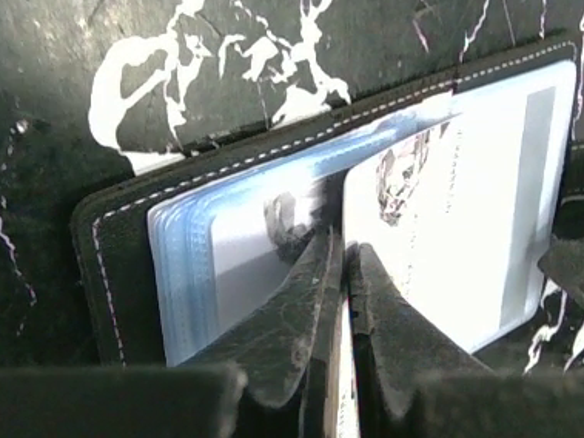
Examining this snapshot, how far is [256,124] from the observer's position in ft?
0.46

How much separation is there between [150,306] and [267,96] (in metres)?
0.05

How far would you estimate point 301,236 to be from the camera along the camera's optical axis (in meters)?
0.15

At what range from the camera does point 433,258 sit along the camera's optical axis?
0.18 metres

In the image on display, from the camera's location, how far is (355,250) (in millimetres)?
151

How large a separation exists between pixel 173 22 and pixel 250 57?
0.059 ft

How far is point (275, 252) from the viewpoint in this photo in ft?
0.49

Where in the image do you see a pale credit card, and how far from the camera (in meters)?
(475,208), 0.183 meters

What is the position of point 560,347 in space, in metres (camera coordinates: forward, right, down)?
(0.289, 0.119, 0.057)

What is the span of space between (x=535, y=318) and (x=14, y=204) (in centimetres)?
20.7

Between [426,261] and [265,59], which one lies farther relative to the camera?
[426,261]

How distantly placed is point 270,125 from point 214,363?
0.224 feet

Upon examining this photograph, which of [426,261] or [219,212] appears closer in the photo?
[219,212]

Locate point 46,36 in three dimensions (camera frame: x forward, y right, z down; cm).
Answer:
(10.7, -3.9, -2.9)

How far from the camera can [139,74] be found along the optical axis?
119 millimetres

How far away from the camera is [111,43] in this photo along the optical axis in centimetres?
11.4

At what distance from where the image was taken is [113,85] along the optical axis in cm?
11.7

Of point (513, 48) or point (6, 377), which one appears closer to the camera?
point (6, 377)
